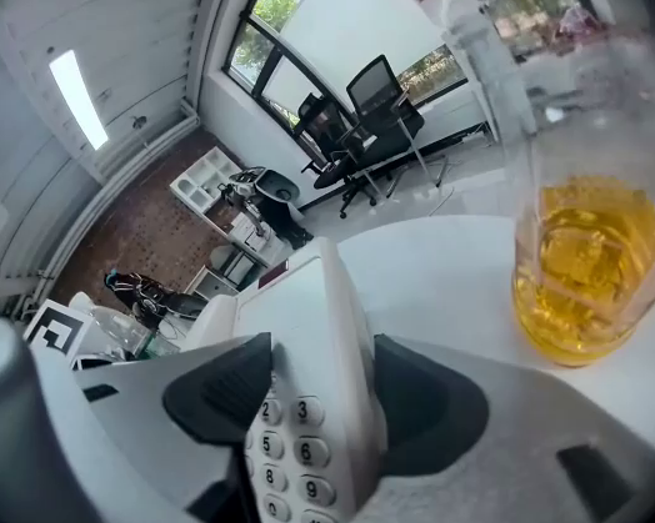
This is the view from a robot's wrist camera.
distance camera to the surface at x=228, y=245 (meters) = 2.81
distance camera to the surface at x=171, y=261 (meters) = 2.37
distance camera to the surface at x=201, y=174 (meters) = 2.42
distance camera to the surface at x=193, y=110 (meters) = 2.06
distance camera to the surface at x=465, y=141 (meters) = 1.22
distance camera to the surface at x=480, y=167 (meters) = 0.99
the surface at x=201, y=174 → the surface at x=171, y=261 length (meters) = 1.46
